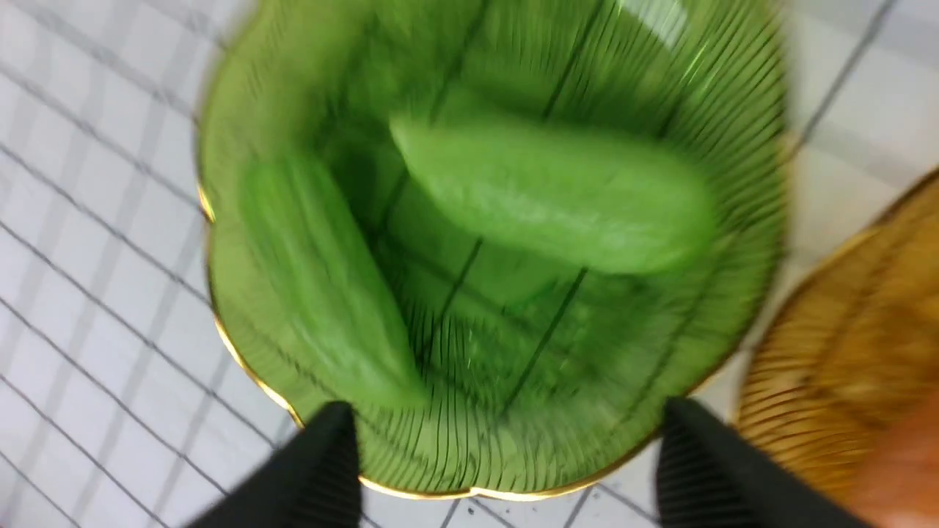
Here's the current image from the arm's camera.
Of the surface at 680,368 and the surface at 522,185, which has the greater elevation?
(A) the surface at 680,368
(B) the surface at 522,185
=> (B)
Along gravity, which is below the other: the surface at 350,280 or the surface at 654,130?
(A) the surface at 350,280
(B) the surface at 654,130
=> (B)
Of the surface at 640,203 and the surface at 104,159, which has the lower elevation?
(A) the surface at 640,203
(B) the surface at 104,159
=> (B)
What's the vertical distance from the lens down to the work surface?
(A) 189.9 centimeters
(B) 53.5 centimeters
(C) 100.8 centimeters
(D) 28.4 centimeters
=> (D)
